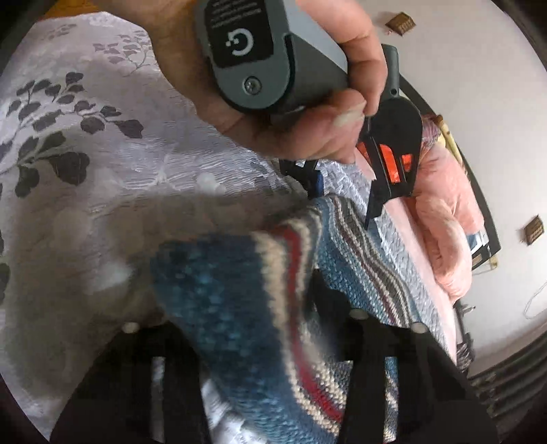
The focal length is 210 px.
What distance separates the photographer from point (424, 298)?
0.40 metres

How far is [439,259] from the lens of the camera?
586 millimetres

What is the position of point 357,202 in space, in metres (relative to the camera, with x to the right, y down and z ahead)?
(0.140, -0.037, 0.335)

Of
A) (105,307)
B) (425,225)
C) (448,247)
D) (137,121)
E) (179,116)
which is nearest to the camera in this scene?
(105,307)

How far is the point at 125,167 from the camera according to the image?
0.10 meters

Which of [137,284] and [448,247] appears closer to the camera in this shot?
[137,284]

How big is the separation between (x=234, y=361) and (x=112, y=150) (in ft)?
0.45

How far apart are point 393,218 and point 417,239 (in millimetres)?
256

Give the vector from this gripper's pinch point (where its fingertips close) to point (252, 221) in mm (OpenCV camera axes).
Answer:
(-17, -39, 25)

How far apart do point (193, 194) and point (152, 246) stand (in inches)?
1.85

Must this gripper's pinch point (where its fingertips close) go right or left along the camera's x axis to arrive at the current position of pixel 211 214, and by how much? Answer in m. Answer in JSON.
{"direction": "left", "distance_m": 0.042}

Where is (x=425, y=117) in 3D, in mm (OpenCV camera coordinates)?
(672, -476, 662)

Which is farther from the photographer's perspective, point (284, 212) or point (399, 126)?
point (284, 212)

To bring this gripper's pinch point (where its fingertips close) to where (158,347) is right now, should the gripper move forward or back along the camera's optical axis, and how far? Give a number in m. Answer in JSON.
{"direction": "back", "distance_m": 0.070}

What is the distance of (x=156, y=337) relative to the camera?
63 mm

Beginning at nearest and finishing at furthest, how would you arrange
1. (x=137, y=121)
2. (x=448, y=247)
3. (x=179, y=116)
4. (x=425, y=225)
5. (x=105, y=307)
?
(x=105, y=307)
(x=137, y=121)
(x=179, y=116)
(x=448, y=247)
(x=425, y=225)

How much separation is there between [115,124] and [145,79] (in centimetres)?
9.3

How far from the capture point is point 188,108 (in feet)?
0.56

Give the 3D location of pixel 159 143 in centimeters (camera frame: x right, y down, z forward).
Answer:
(-8.3, -5.9, 12.8)

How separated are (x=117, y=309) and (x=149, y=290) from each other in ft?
0.07

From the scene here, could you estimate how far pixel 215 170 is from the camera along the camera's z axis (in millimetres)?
154

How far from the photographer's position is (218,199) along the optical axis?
5.58 inches

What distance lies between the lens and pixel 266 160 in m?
0.21

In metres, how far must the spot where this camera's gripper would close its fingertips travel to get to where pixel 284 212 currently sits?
0.07

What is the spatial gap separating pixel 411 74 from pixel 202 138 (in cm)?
180.0

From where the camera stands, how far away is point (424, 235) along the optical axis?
693mm
